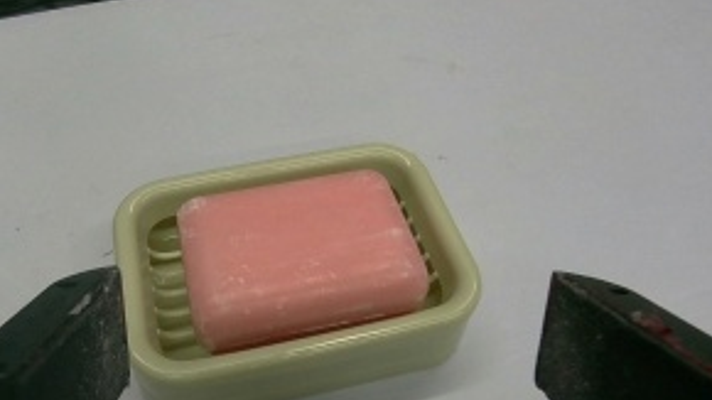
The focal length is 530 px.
1. Would you say the pink soap bar @ (303, 258) is wider than 3cm? (Y/N)
Y
